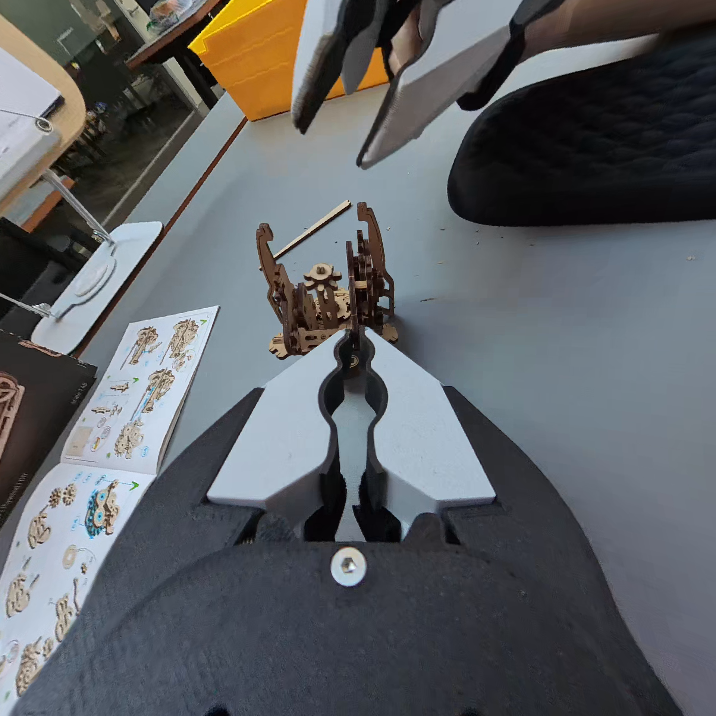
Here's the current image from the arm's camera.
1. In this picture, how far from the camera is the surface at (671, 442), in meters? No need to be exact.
0.12
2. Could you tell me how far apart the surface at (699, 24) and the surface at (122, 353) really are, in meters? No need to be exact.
0.53
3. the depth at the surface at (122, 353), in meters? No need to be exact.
0.32
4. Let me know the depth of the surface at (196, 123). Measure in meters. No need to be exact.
3.60
